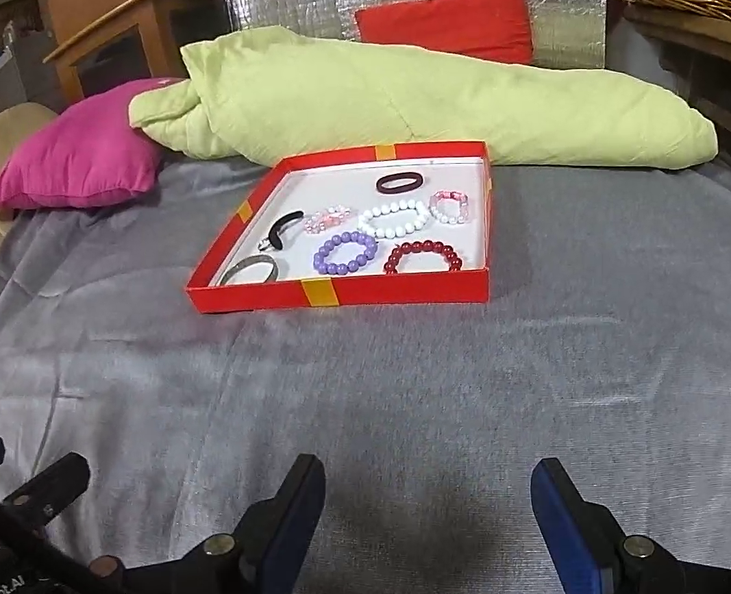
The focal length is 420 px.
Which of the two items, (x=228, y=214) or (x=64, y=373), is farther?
(x=228, y=214)

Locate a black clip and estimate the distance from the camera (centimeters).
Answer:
[275, 237], 41.7 centimeters

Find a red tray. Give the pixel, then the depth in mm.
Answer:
(350, 294), 327 mm

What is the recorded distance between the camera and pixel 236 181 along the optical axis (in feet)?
2.093

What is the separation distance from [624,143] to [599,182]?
2.70 inches

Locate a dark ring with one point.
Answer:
(398, 183)

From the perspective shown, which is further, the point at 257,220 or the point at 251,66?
the point at 251,66

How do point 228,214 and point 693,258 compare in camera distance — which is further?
point 228,214

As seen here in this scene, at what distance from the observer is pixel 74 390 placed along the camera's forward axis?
33.6 centimetres

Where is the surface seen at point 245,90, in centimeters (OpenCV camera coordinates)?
(-17.5, -29.4, 52.9)

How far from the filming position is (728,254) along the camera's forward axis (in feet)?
1.002

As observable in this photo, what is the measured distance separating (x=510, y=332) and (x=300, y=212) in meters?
0.265

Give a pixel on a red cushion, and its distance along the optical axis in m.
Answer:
[445, 25], 0.843 m

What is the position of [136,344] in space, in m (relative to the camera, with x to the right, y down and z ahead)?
(-0.220, 0.038, 0.359)

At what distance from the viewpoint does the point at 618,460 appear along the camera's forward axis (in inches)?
7.59

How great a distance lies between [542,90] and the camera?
1.504 ft

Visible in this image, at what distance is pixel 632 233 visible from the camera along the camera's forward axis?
1.151 feet

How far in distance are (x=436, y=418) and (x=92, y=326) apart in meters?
0.397

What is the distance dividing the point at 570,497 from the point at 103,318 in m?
0.484

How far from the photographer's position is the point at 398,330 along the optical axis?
302mm

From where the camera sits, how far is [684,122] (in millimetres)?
388

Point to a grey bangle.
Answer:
(251, 269)
